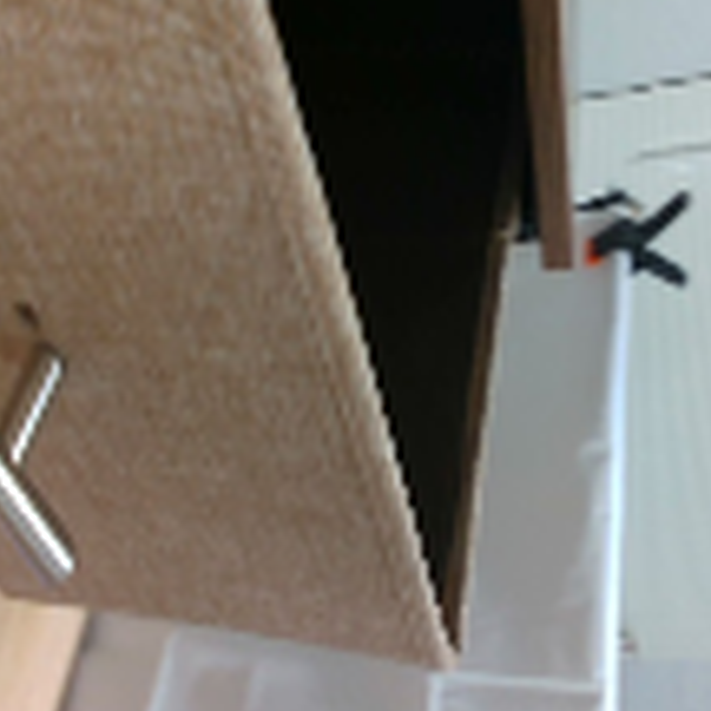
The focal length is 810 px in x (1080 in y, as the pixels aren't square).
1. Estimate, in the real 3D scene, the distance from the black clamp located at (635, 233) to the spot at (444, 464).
557 millimetres
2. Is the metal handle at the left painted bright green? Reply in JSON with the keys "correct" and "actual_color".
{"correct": false, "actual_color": "silver"}
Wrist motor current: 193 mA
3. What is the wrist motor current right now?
The wrist motor current is 193 mA.
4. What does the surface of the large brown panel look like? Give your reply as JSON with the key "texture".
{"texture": "speckled, with a fine mottled grain"}
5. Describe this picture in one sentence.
A tilted close-up shows a brown panel with a metal handle beside a dark opening, with white panels and a clamp in the background.
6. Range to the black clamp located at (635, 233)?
805 millimetres
